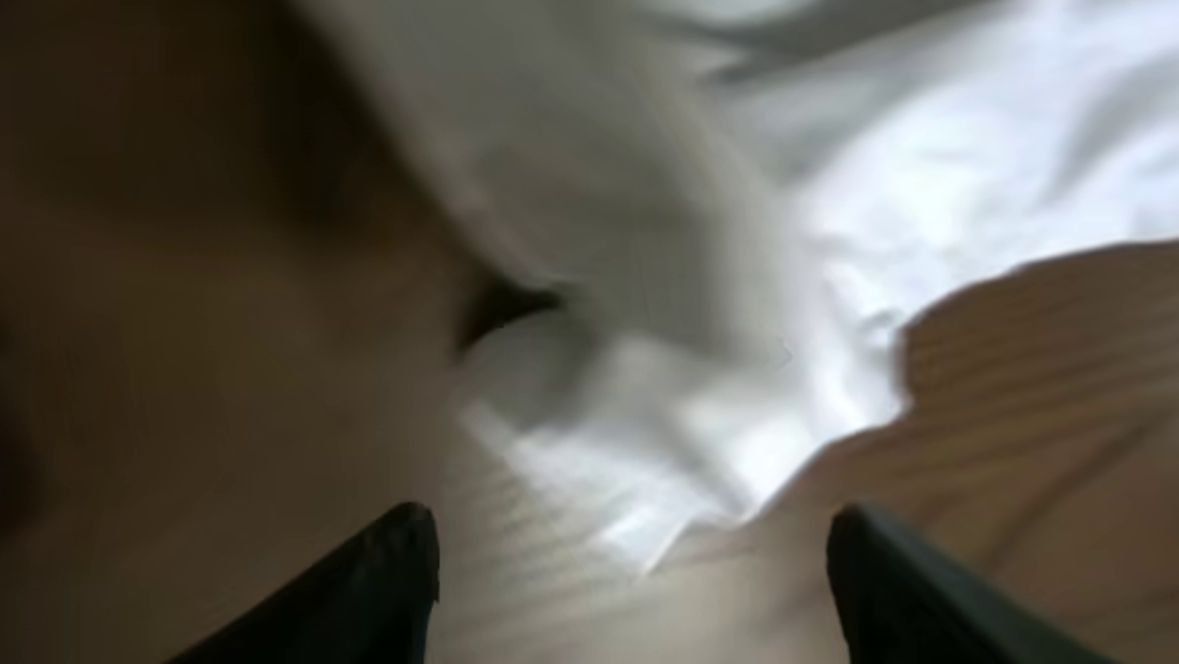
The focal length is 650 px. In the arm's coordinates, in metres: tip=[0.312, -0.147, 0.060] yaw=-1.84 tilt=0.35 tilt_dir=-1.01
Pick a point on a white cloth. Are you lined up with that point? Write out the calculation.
White cloth: pixel (758, 137)
Spot straight below the gripper: (569, 395)
Offset right in the picture ≈ 0.048 m
Offset up in the picture ≈ 0.061 m
Picture right, in the arm's axes = (cos(yaw), sin(yaw)) = (cos(-1.84), sin(-1.84)) = (-0.266, -0.964)
Picture up, in the arm's axes = (-sin(yaw), cos(yaw)) = (0.964, -0.266)
Move = offset right · picture right + offset up · picture up = 0.048 · (-0.266, -0.964) + 0.061 · (0.964, -0.266) = (0.046, -0.062) m
New position = tip + move = (0.312, -0.147) + (0.046, -0.062) = (0.358, -0.209) m
Distance to move = √(0.046² + (-0.062)²) = 0.077 m
Lined up (within 0.02 m)? 0.077 ≥ 0.02, so no
